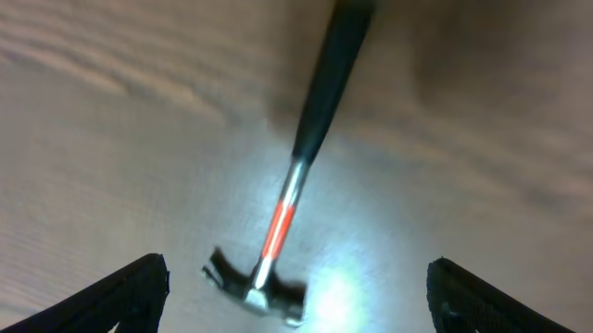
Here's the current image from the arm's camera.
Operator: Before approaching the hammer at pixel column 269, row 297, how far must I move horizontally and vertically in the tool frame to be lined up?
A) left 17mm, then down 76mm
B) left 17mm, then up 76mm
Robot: A
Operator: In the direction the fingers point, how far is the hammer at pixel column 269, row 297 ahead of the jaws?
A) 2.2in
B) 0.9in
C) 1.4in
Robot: A
